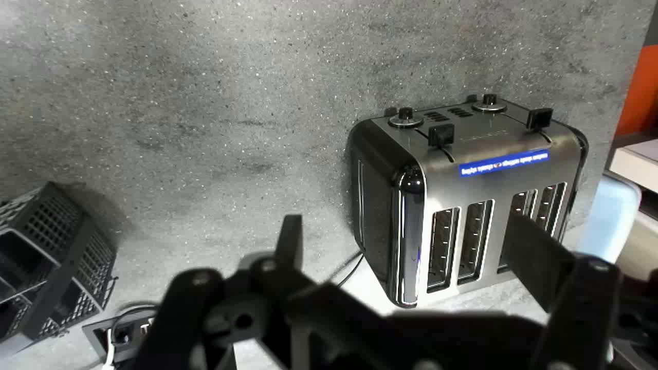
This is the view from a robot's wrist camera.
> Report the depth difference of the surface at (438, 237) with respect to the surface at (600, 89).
About -0.19 m.
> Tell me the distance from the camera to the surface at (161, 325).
About 0.09 m.
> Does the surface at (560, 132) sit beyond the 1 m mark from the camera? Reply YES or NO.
NO.
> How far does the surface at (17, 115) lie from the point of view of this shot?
About 0.45 m.
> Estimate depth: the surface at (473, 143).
About 0.47 m.
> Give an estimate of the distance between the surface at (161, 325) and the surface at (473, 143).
About 0.45 m.
